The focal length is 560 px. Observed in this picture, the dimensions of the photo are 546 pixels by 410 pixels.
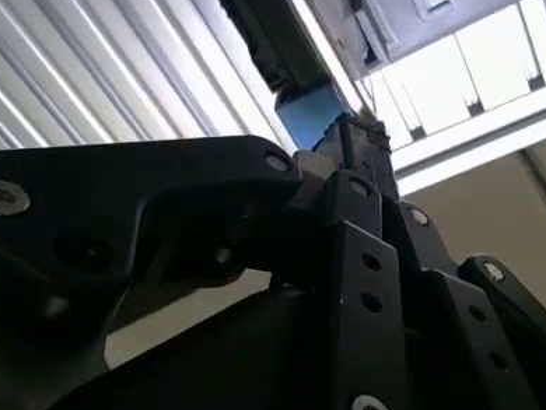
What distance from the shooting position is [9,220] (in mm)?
74

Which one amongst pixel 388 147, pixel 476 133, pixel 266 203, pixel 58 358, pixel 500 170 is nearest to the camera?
pixel 58 358

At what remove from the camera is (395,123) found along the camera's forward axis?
0.345 m

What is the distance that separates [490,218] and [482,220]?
0.018 metres

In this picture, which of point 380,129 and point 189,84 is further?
point 189,84

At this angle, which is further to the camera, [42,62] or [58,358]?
[42,62]

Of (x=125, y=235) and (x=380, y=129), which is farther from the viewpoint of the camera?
(x=380, y=129)

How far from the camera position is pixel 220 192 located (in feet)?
0.327

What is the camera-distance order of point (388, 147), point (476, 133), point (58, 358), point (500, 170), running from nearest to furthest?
point (58, 358), point (388, 147), point (476, 133), point (500, 170)

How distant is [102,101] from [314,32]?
0.751 feet

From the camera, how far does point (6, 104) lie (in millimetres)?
366

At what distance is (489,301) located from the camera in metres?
0.098

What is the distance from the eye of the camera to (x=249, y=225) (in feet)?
0.358

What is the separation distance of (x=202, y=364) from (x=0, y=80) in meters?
0.338

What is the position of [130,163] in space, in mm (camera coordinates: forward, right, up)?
(94, -23, 7)

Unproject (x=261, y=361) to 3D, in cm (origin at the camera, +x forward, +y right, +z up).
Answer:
(7.8, -0.1, -2.1)

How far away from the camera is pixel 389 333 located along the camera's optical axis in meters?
0.080

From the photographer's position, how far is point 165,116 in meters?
0.361

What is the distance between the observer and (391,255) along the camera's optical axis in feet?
0.325

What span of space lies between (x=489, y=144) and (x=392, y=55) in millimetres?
91

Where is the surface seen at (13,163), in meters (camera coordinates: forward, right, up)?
(0.083, -0.037, 0.006)

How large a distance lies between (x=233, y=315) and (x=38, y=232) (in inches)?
1.14

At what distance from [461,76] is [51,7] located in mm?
243
